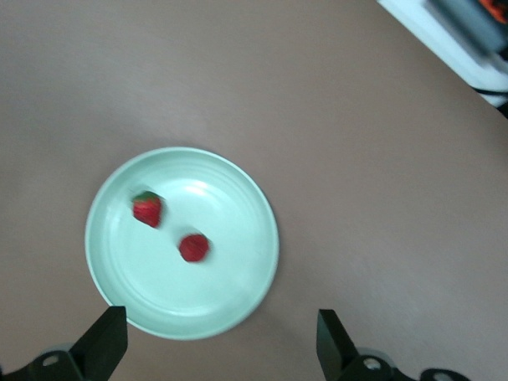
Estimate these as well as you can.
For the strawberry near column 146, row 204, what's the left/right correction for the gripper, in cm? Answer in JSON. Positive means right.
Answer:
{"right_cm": -8.8}
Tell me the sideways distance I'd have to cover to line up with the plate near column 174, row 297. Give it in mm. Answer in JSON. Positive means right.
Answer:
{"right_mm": -65}
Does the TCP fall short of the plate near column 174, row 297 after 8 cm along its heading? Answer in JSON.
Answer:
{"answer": true}
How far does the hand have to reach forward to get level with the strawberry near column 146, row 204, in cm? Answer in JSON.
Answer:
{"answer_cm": 16.7}
